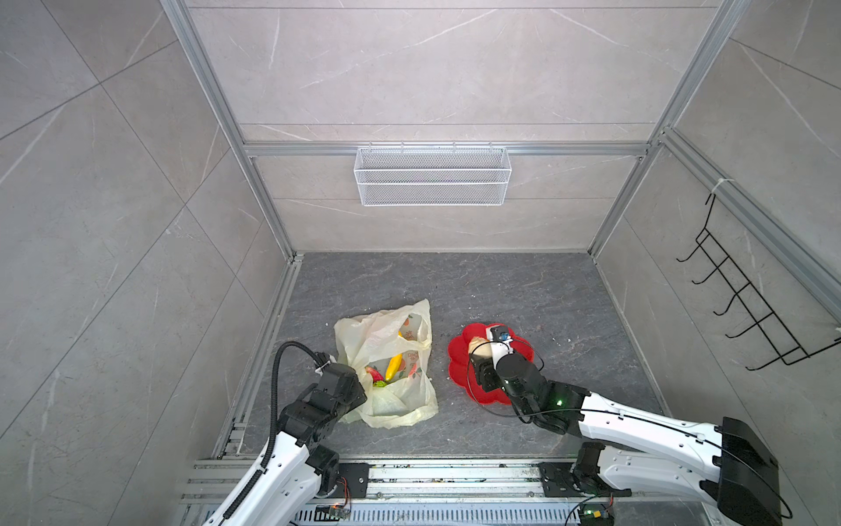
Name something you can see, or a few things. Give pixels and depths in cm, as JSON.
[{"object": "red fake fruit", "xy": [376, 376], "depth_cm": 89.1}, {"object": "white wire mesh basket", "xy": [382, 180], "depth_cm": 95.2}, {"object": "black wire hook rack", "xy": [791, 352], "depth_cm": 58.9}]
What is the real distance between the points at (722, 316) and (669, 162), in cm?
44.4
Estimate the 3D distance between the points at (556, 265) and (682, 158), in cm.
48.7
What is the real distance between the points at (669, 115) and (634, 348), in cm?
68.5
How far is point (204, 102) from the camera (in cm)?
80.4
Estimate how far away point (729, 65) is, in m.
0.73
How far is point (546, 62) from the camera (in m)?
0.77
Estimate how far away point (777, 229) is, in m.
0.61
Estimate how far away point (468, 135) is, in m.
0.92
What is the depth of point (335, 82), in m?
0.81
